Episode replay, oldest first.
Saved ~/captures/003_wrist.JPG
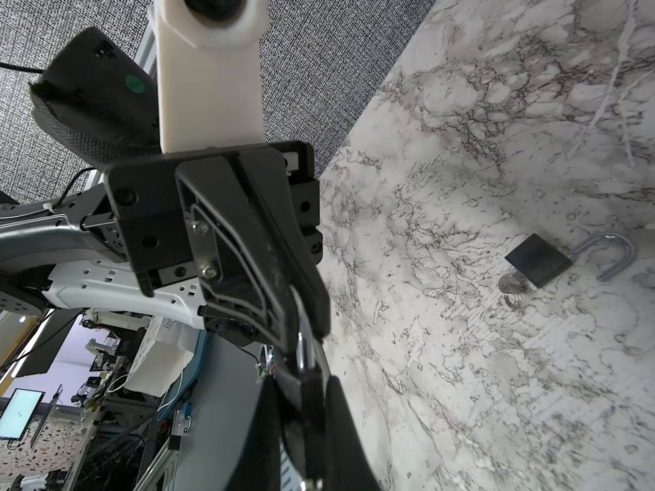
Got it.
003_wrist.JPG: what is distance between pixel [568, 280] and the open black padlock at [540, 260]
Somewhere around 2.0 centimetres.
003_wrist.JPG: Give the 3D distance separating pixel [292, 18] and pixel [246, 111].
Looks like 54.2 centimetres.
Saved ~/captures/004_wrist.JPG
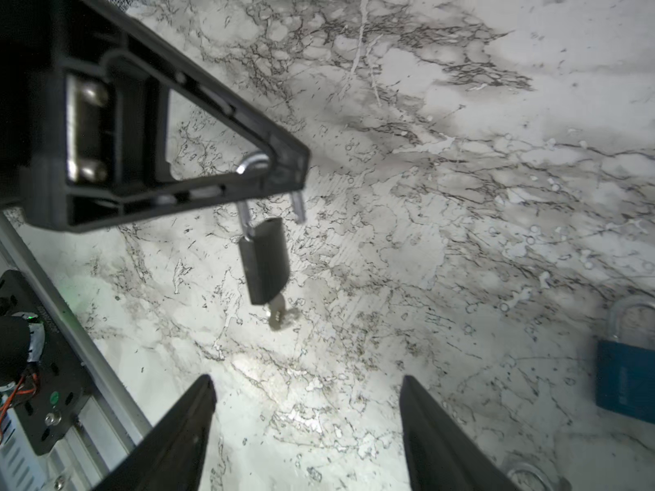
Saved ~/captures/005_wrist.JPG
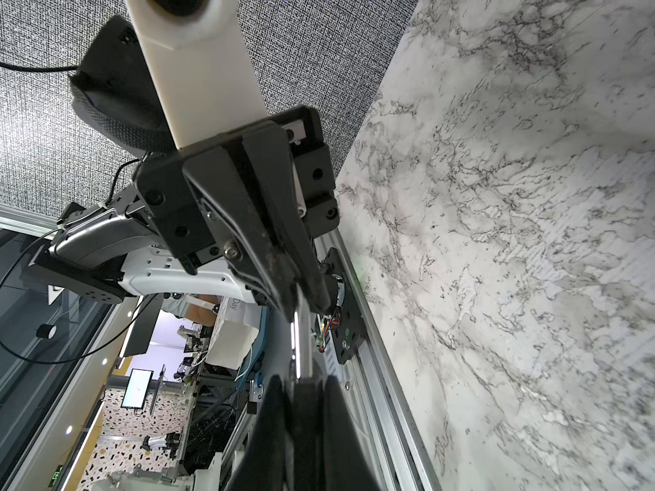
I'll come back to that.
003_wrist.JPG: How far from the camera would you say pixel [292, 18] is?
Somewhere near 52.5 centimetres.
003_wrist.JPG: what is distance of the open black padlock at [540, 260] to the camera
I'd estimate 22.2 centimetres.
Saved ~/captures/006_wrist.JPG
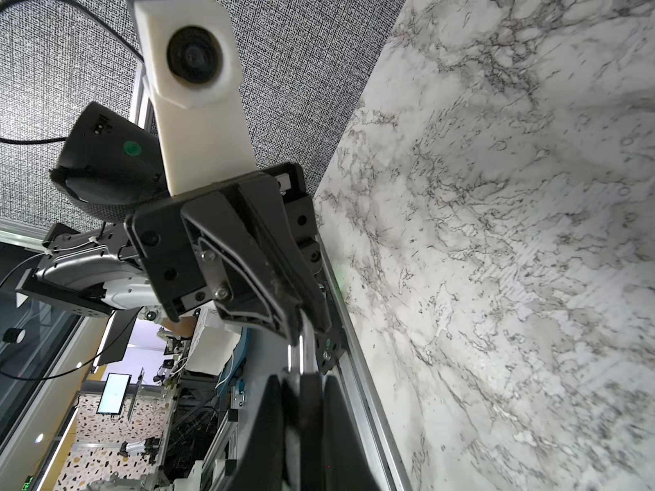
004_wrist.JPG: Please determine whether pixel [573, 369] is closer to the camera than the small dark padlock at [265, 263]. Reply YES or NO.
NO.
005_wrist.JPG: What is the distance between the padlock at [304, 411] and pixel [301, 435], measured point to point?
Straight line: 0.5 centimetres.
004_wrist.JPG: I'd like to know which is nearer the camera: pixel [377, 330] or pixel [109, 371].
Pixel [377, 330].
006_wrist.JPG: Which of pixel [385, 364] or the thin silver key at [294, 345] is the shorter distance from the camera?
The thin silver key at [294, 345] is closer.
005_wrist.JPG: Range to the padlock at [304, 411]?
I'd say 7.9 centimetres.
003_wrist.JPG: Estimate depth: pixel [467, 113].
Maybe 35.1 centimetres.
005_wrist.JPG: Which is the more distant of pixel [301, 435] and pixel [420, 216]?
It would be pixel [420, 216].
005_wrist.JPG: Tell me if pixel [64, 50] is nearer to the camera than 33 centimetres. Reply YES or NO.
NO.
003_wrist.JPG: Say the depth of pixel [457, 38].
Depth: 42.5 centimetres.
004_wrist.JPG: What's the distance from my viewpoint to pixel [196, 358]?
Looks like 23.1 centimetres.
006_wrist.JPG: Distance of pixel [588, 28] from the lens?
The depth is 21.5 centimetres.
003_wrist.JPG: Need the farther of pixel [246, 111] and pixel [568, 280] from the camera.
Pixel [568, 280] is farther.
